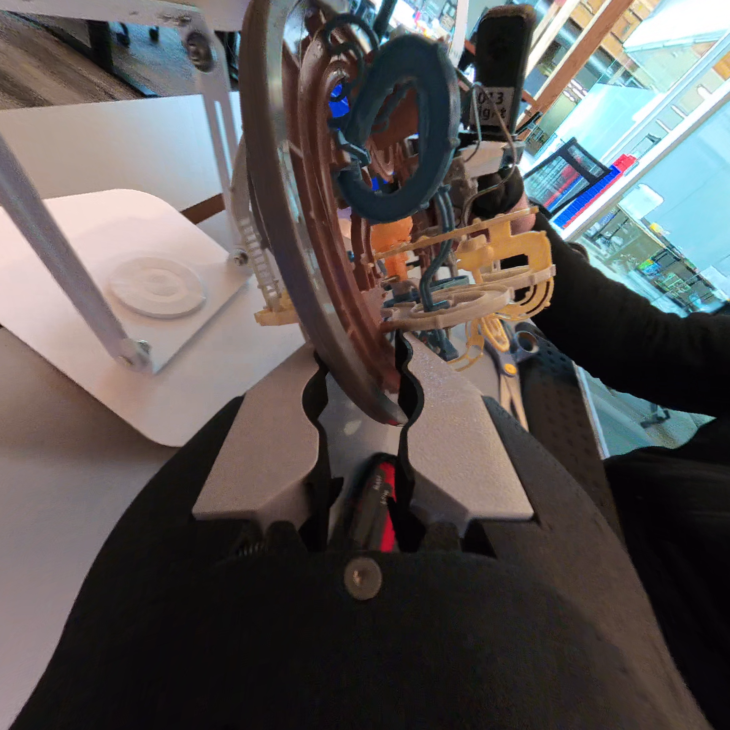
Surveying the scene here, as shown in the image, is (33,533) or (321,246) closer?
(321,246)

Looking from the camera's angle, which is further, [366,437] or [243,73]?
[366,437]

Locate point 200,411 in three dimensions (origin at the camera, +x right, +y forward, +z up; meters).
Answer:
(-0.112, 0.209, -0.032)

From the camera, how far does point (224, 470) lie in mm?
71

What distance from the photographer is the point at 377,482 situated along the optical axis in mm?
235

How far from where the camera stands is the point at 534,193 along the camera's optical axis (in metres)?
2.221

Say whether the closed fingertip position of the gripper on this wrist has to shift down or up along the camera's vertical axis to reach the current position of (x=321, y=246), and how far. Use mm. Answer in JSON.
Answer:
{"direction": "up", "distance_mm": 24}

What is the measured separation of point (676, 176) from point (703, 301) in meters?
1.409

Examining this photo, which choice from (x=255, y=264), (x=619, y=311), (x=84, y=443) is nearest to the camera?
(x=255, y=264)

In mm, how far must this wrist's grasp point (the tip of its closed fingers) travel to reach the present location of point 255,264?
58

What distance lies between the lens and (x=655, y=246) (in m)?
3.672

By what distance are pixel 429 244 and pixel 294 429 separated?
0.099 meters

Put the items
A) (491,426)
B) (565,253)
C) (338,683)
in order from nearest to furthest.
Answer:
1. (338,683)
2. (491,426)
3. (565,253)

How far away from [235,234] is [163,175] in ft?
0.464

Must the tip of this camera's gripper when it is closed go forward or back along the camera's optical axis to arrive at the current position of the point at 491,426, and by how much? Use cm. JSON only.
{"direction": "back", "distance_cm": 6.9}

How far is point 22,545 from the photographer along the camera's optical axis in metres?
0.141

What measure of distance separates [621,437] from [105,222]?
116.22 inches

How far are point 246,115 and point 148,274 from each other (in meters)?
0.206

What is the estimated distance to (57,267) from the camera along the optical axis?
13.9 cm

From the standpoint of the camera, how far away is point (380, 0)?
265.6 cm

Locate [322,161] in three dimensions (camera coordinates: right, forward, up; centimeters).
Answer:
(-1.5, 10.6, 7.1)

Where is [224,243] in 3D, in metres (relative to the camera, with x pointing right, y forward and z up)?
(-0.144, 0.312, 0.124)

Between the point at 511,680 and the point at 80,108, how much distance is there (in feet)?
1.728

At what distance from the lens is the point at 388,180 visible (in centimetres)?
15.4

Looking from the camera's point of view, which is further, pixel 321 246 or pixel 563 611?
pixel 321 246

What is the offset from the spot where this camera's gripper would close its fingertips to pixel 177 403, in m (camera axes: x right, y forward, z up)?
(-0.126, 0.053, -0.041)

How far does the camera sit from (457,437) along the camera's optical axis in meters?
0.079
